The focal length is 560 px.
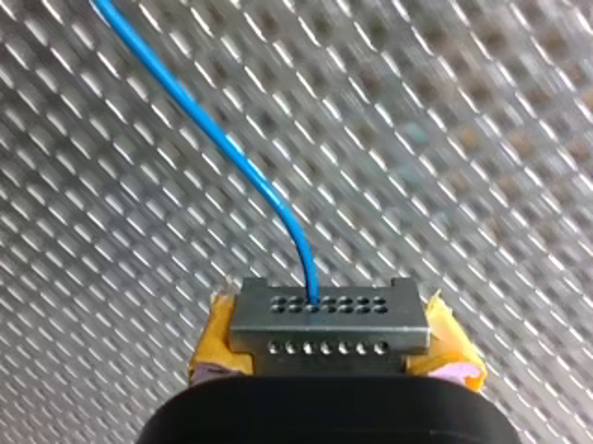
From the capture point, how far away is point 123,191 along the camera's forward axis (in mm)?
263

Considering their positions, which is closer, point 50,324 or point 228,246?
point 228,246

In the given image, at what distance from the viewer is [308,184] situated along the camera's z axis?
238 mm

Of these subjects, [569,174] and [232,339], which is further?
[569,174]

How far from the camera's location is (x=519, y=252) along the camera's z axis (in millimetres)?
234

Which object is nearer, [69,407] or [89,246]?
[89,246]

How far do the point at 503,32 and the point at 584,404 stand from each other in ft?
0.636

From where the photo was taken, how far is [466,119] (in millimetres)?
208

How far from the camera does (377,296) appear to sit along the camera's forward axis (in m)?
0.126

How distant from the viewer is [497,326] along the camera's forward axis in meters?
0.259

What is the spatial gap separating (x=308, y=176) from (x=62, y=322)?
0.597 ft

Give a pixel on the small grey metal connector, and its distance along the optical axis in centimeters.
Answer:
(328, 320), 11.7 centimeters

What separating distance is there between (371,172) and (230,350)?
0.420ft

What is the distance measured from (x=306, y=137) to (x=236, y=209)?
0.167ft

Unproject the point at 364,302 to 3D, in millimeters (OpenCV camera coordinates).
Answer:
(15, 18, 126)

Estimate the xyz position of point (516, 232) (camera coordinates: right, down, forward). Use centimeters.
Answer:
(9.2, 0.4, 22.9)

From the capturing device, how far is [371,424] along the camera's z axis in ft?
0.243

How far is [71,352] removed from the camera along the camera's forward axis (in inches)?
13.33
